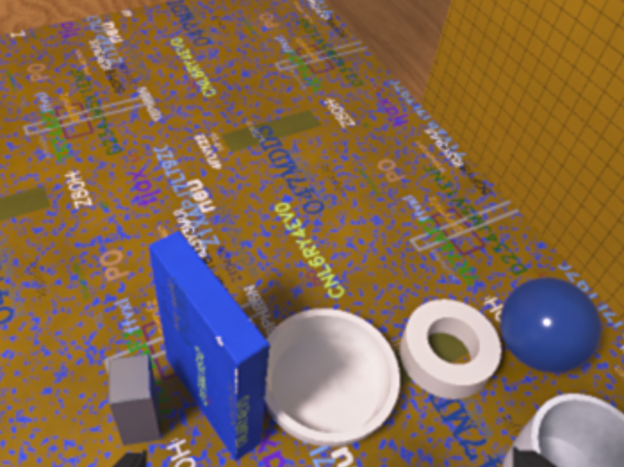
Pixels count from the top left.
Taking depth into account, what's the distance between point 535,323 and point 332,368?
12.0 centimetres
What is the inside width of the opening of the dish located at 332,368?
7.2 centimetres
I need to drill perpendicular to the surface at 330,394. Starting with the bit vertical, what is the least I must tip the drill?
0 deg
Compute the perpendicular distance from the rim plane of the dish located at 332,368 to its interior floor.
1.7 centimetres
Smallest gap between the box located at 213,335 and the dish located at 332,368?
1.1 centimetres
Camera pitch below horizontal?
52 deg
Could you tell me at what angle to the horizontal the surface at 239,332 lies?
0 deg
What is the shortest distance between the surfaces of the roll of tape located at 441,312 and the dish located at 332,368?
1.1 centimetres
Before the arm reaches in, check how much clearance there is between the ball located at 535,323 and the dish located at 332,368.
6.9 centimetres
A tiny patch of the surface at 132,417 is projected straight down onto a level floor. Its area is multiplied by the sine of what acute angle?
0 deg
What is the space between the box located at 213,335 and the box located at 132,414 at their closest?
1.6 centimetres
